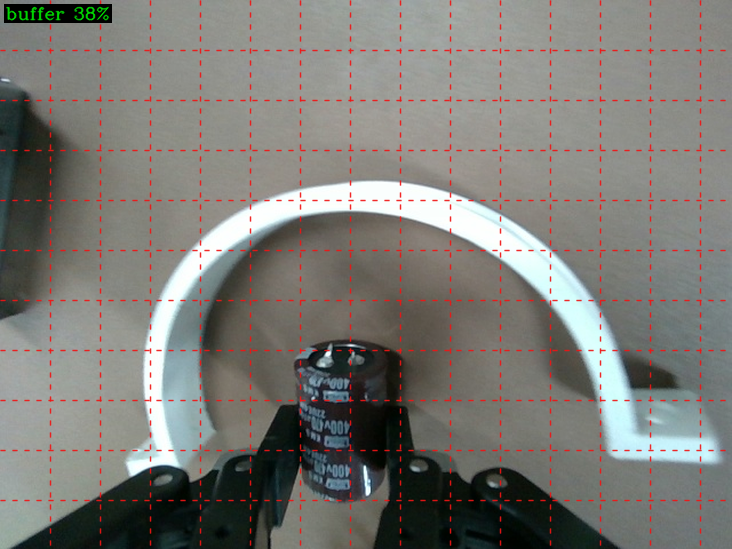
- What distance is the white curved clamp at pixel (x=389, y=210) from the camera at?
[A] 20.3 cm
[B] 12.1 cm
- B
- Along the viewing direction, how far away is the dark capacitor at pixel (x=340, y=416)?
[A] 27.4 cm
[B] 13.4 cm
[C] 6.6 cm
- B
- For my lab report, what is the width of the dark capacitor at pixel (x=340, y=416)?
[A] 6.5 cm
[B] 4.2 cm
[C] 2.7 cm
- C
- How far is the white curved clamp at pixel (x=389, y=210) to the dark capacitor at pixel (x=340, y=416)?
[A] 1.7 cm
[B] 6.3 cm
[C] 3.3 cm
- B
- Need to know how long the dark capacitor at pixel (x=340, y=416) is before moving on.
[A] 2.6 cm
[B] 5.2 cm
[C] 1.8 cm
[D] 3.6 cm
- B
